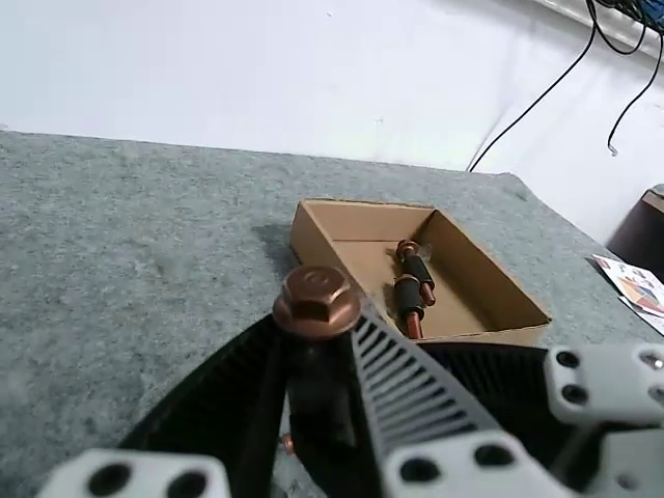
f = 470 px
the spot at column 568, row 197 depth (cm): 91.4
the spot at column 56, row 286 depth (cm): 25.3
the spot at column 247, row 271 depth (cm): 31.4
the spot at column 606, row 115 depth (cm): 80.4
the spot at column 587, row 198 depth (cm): 95.2
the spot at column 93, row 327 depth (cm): 24.1
